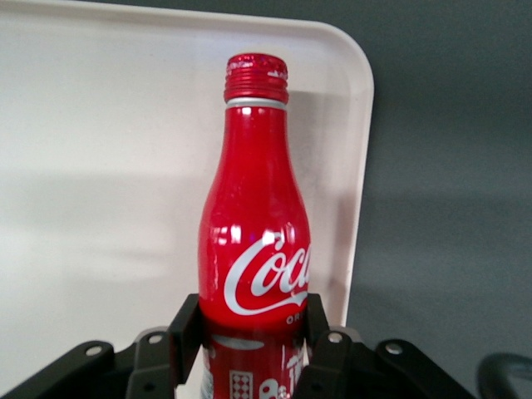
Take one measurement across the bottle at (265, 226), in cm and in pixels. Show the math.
True size ≈ 4.6 cm
Edges: (199, 226), (308, 226)
Size in pixels = 308 - 199 = 109 px
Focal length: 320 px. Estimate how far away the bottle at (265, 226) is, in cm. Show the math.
Distance from the camera = focal length · true size / size in pixels = 320 · 4.6 / 109 = 13.5 cm
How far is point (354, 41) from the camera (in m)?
0.175
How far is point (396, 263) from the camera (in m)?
0.198
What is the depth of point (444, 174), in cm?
19.2
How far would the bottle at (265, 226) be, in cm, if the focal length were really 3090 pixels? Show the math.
Distance from the camera = focal length · true size / size in pixels = 3090 · 4.6 / 109 = 130.4 cm
